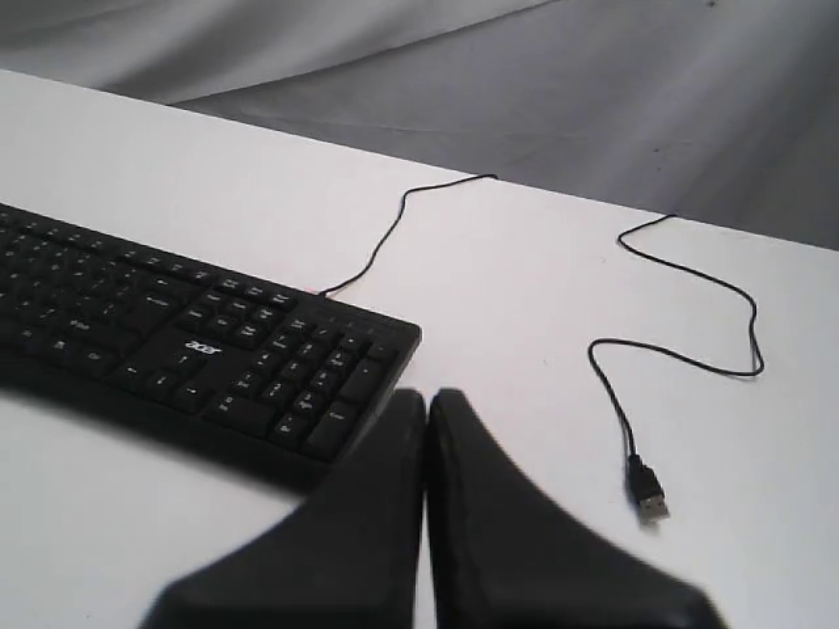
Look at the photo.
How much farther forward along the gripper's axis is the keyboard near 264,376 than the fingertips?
Approximately 23 cm
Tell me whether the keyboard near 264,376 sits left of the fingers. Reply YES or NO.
YES
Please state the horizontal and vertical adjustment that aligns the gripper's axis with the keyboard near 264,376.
9 cm to the left, then 10 cm down
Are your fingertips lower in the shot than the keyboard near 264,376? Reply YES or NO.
YES
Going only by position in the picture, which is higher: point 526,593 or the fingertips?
The fingertips
